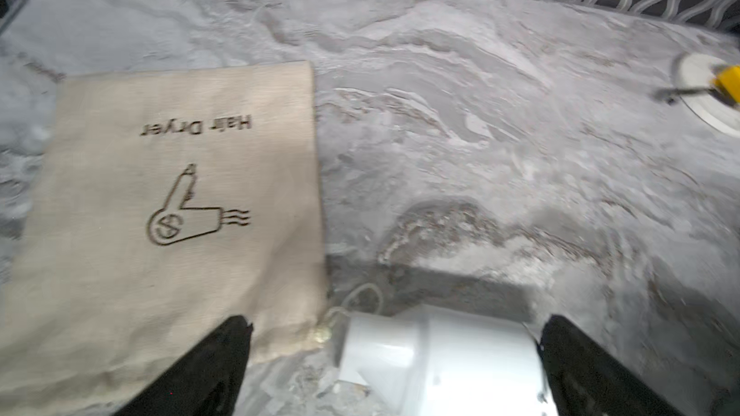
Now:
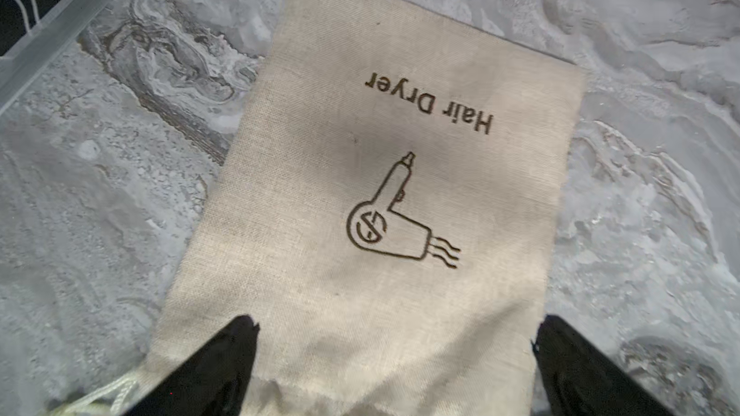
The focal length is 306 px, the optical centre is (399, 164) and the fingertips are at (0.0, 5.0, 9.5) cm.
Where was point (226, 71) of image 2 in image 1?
[16, 173]
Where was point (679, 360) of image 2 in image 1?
[444, 208]
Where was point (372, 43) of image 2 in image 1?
[138, 107]
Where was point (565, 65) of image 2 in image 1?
[293, 64]
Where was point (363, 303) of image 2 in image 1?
[177, 282]
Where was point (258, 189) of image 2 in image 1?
[57, 240]
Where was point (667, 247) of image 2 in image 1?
[411, 143]
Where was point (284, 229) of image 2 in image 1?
[90, 259]
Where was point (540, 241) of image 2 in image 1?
[306, 178]
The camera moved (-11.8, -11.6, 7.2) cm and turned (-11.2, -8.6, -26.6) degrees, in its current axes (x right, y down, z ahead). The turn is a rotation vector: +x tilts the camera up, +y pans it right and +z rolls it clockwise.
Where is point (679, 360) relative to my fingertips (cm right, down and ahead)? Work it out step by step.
Same point in image 1: (444, 208)
Lens distortion: small
Corrected for the turn = (444, 208) rotated by (11.2, 8.6, 26.6) degrees = (478, 177)
Parallax in x = 478 - 679 = -201 px
Pixels from centre = 478 - 399 = 79 px
Depth = (focal length × move right - pixels from centre × move ahead) / parallax = (306 × (-11.8) - 79 × 7.2) / (-201) = (-3610.8 - 568.8) / (-201) = -4179.6 / (-201) = 20.8 cm
Right of the camera ≈ 19.1 cm
Down from the camera ≈ 12.6 cm
From the fingertips = (right, down, depth) - fingertips = (19.1, 12.6, 20.8) - (0.0, 5.0, 9.5) = (19.1, 7.6, 11.3) cm
Is that point where the fingertips would close? no
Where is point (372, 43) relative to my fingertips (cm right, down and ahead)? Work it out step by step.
Same point in image 1: (138, 107)
Lens distortion: small
Corrected for the turn = (138, 107) rotated by (11.2, 8.6, 26.6) degrees = (252, -49)
Parallax in x = 252 - 372 = -120 px
Pixels from centre = 252 - 399 = -147 px
Depth = (focal length × move right - pixels from centre × move ahead) / parallax = (306 × (-11.8) - (-147) × 7.2) / (-120) = (-3610.8 - (-1058.4)) / (-120) = -2552.4 / (-120) = 21.3 cm
Right of the camera ≈ -1.8 cm
Down from the camera ≈ -7.8 cm
From the fingertips = (right, down, depth) - fingertips = (-1.8, -7.8, 21.3) - (0.0, 5.0, 9.5) = (-1.8, -12.8, 11.8) cm
Is that point where the fingertips would close? no
